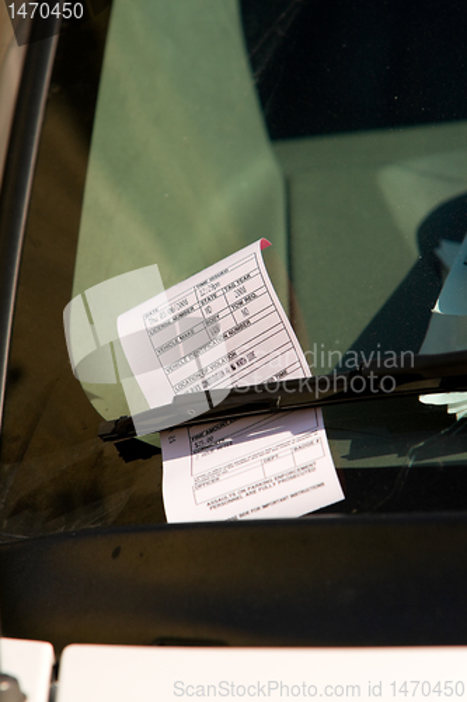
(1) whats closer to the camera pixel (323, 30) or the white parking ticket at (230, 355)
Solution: The white parking ticket at (230, 355).
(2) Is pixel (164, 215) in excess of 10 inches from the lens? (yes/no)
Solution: Yes.
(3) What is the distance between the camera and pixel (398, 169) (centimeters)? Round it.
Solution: Approximately 66 centimeters.
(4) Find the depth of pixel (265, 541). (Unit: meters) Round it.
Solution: Approximately 0.47 meters.
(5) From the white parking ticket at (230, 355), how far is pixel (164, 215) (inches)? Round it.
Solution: Approximately 8 inches.
